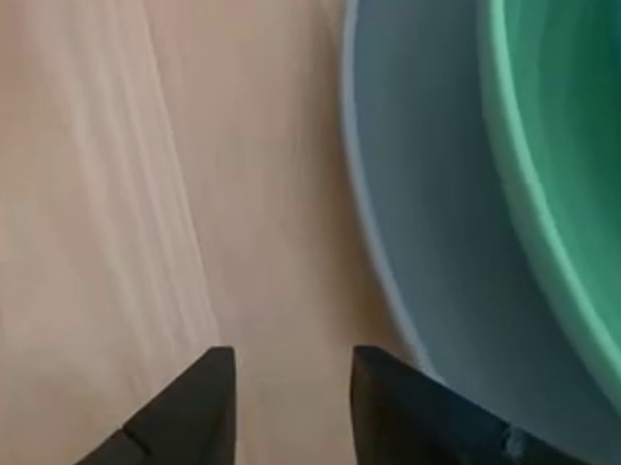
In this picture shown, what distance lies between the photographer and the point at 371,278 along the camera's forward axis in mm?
159

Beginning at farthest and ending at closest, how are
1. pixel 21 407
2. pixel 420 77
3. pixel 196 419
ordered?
pixel 420 77 → pixel 21 407 → pixel 196 419

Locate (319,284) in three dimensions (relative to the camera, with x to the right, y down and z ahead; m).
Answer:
(0.002, 0.012, 0.154)

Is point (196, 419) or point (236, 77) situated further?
point (236, 77)

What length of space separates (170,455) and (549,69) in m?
0.123

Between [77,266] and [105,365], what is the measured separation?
22mm

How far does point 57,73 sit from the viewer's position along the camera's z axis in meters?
0.147

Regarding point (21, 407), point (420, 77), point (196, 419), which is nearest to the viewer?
point (196, 419)

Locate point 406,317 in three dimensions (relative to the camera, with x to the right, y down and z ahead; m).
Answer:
(0.020, 0.018, 0.140)

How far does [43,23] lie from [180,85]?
35 mm

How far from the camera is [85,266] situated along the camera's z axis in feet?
0.453

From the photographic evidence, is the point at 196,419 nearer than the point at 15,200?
Yes

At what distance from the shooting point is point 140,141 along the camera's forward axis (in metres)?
0.149

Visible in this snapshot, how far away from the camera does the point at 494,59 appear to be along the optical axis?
134mm

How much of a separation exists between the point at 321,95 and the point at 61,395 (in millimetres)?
95

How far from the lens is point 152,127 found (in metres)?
0.151

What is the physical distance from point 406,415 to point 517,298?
0.066m

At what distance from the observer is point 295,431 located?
14.4cm

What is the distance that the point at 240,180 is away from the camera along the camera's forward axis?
15.5 centimetres

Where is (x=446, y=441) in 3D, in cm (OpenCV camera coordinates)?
(1.5, 2.3, 7.3)

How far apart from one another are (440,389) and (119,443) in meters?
0.043

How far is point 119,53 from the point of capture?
15.3 centimetres

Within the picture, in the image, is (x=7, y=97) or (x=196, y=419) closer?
(x=196, y=419)
